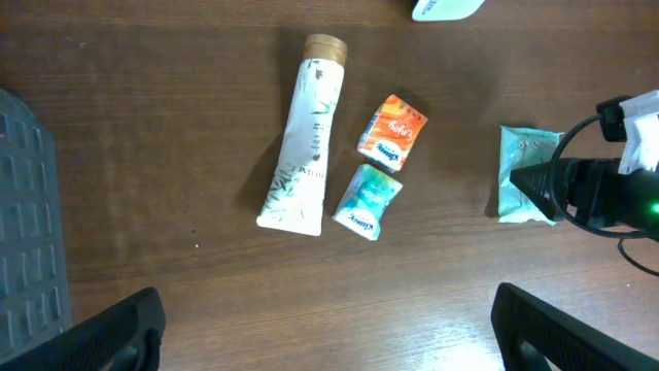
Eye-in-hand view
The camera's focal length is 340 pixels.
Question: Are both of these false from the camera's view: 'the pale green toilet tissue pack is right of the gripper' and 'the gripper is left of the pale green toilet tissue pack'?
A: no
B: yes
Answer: A

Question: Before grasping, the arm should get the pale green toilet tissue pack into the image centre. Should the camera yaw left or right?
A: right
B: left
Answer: A

